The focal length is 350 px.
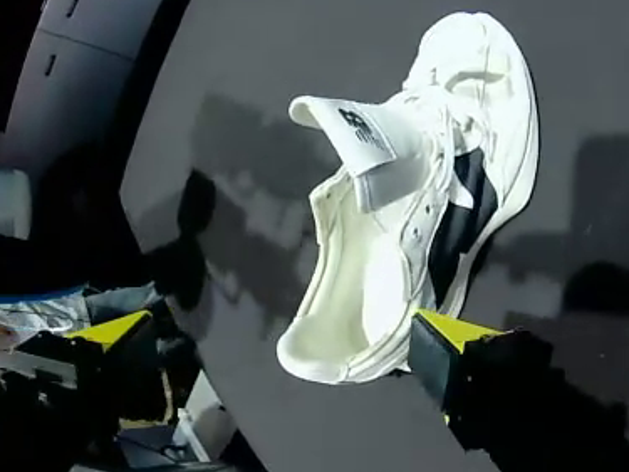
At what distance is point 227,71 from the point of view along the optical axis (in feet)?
1.78

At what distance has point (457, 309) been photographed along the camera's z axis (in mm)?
251

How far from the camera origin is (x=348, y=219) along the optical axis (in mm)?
234

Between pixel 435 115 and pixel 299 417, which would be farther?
pixel 299 417

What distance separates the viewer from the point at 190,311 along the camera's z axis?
0.54 meters

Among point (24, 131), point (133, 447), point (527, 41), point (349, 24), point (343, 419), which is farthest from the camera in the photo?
point (24, 131)

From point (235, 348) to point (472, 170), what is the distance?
37.3cm

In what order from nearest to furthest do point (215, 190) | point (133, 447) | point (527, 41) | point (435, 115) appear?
1. point (435, 115)
2. point (527, 41)
3. point (215, 190)
4. point (133, 447)

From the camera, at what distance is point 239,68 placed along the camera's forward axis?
20.40 inches

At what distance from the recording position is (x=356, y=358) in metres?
0.21

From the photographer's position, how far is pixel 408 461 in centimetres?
26.7

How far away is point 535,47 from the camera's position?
0.711 ft

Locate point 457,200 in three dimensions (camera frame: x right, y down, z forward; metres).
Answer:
(0.084, -0.019, 0.197)

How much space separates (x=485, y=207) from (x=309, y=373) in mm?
149

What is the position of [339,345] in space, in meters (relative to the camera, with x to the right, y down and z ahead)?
(0.017, 0.073, 0.229)

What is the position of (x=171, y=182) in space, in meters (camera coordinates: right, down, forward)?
(-0.276, -0.101, 0.645)

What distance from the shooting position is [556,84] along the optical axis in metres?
0.21

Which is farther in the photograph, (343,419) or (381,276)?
(343,419)

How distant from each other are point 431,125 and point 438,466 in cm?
27.1

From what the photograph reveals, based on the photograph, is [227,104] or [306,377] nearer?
[306,377]

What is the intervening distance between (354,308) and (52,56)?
8.400 ft

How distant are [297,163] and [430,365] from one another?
334 millimetres

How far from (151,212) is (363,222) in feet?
1.97
